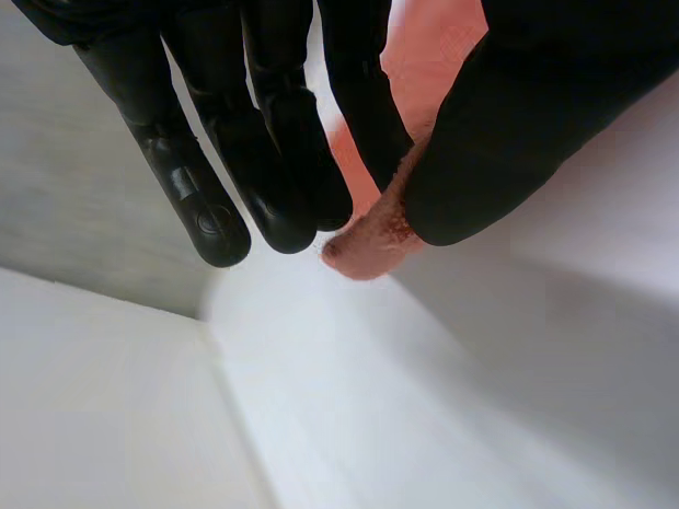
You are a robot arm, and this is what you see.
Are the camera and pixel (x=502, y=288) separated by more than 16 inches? nope
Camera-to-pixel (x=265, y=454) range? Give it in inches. 15.9 inches
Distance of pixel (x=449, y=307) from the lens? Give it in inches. 11.3 inches
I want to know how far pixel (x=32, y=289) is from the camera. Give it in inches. 22.7 inches
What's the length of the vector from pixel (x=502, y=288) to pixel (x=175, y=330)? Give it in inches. 20.8 inches
